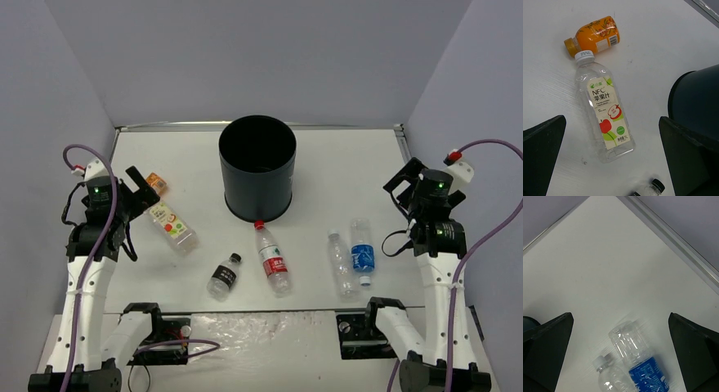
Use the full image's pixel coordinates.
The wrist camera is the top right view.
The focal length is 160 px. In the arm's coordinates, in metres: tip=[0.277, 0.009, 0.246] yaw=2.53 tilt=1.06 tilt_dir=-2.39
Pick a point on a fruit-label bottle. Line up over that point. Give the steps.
Fruit-label bottle: at (605, 114)
Spot straight below the gripper: (580, 120)
Error right in the image ≈ 0.035 m
Error up in the image ≈ 0.012 m
Image right, in the arm's axes = (cos(yaw), sin(yaw)) = (cos(2.53), sin(2.53)) = (-0.819, 0.574)
Image up, in the arm's axes = (-sin(yaw), cos(yaw)) = (-0.574, -0.819)
Move = error right × image right + error up × image up = 0.035 × (-0.819, 0.574) + 0.012 × (-0.574, -0.819) = (-0.036, 0.010) m
New position = tip + move = (0.277, 0.009) + (-0.036, 0.010) = (0.241, 0.019) m
Distance to move = √((-0.036)² + 0.010²) = 0.037 m
Lined up to begin with (within 0.02 m)? 0.037 ≥ 0.02, so no
